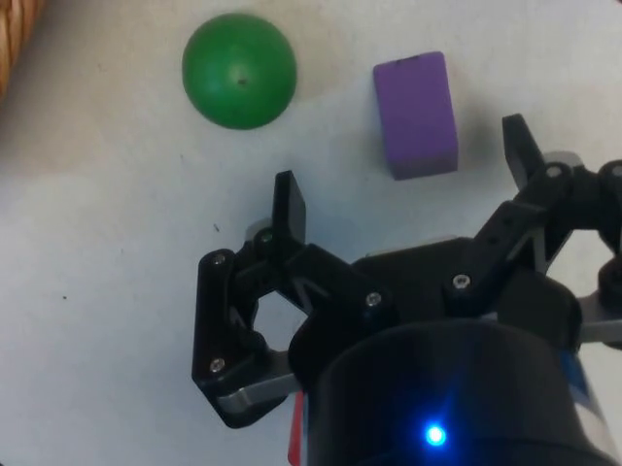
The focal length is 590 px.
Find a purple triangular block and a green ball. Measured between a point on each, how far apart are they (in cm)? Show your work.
Purple triangular block: at (417, 116), depth ≈ 23.7 cm
Green ball: at (240, 71), depth ≈ 21.5 cm
Offset in the image plane ≈ 6.9 cm
Depth offset = 23.7 − 21.5 = 2.2 cm
Distance = √(offset in the image plane² + depth offset²) = √(6.9² + 2.2²) = 7.2 cm
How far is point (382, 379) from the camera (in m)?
0.11
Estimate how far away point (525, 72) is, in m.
0.24
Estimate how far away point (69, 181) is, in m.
0.30
